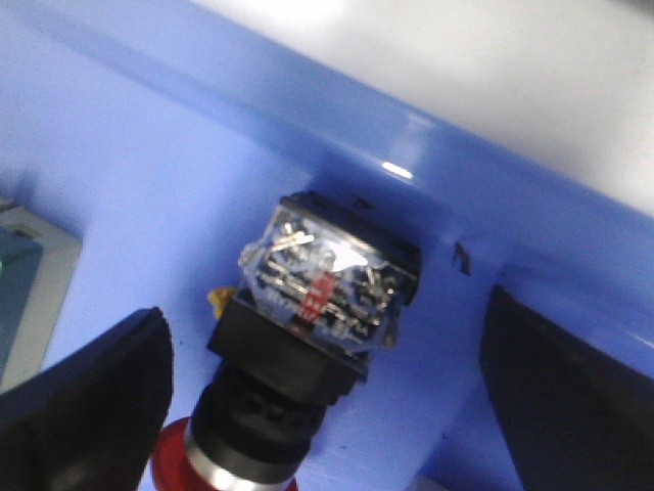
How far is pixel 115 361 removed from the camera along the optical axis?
87 millimetres

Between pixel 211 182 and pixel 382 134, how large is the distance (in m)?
0.058

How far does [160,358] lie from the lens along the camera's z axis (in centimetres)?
10.4

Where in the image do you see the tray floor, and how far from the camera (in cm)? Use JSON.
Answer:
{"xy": [153, 183], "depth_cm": 14.2}

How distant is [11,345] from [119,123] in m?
0.068

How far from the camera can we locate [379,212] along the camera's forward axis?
128 mm

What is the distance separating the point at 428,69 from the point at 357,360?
0.238ft

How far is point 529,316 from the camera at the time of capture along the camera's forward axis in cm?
10.1

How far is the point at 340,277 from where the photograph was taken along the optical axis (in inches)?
4.13

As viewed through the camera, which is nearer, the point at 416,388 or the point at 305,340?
the point at 305,340

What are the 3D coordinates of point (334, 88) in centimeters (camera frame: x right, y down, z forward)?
(0.1, -2.7, 10.0)

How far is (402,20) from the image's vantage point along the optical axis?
0.125 metres

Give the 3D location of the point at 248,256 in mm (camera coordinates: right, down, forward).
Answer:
(-17, 7, 108)

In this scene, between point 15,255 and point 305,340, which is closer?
point 305,340

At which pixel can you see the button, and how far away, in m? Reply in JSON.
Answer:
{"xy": [296, 348], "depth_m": 0.107}

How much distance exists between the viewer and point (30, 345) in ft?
0.483

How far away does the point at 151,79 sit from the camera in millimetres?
131

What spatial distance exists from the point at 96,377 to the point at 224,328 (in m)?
0.032

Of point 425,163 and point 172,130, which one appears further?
point 172,130
